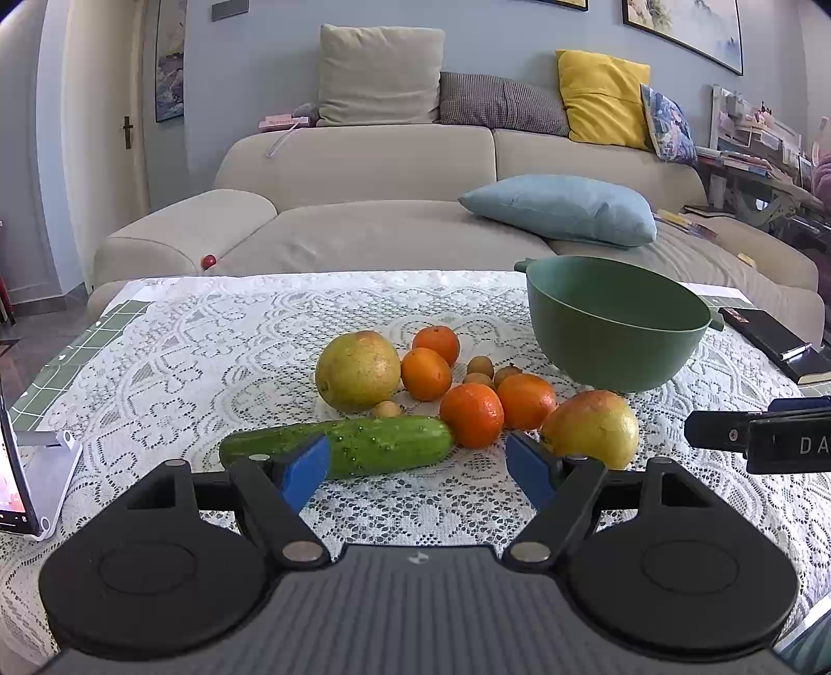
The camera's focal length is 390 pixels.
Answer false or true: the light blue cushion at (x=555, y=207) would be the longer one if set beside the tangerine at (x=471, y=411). true
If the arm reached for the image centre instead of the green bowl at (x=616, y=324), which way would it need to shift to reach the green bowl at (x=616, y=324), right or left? right
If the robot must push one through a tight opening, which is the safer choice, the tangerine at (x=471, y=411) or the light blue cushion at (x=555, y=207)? the tangerine
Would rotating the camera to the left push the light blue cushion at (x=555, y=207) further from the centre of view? yes
